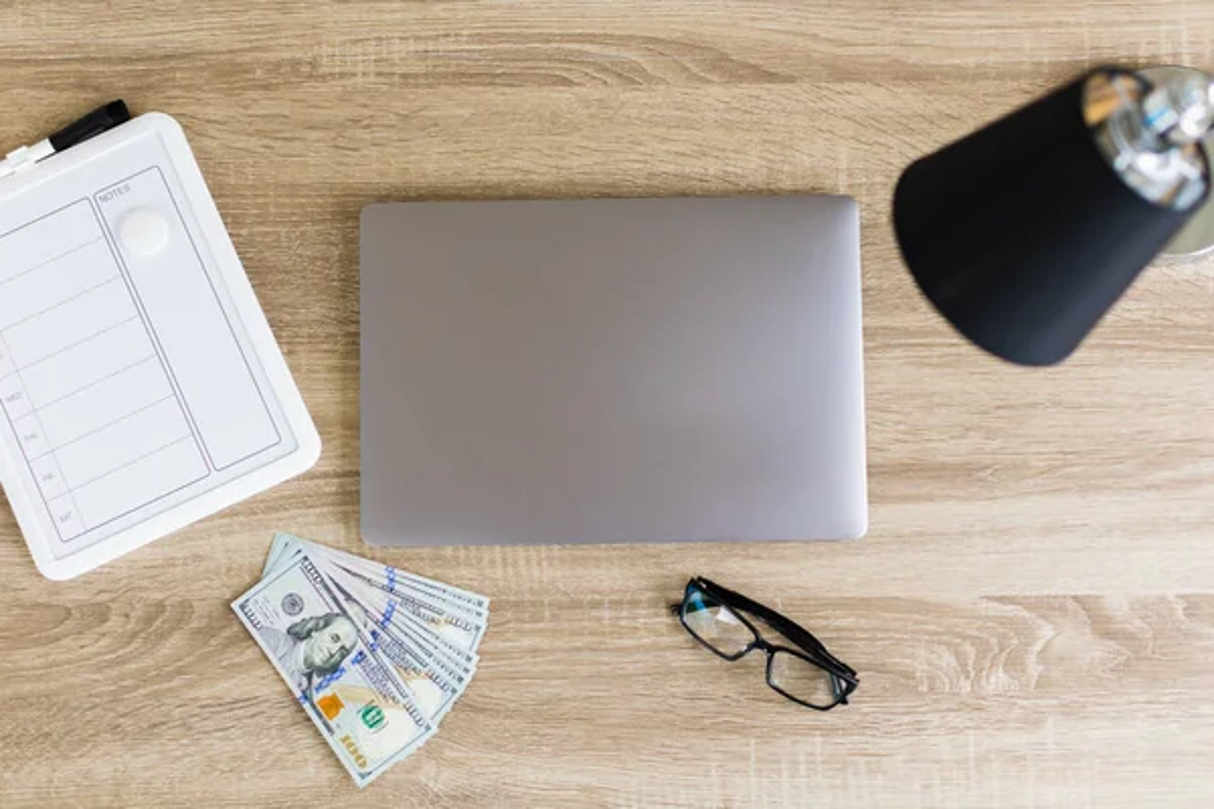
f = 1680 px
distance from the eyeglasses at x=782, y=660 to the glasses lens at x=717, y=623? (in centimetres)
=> 5.2 centimeters or so.
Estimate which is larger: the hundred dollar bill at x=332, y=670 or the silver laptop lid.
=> It'd be the silver laptop lid.
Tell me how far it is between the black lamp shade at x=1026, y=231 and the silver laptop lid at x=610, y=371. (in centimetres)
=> About 36.3 centimeters apart.
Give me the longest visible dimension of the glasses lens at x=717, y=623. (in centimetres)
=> Somewhere around 5.4 centimeters.
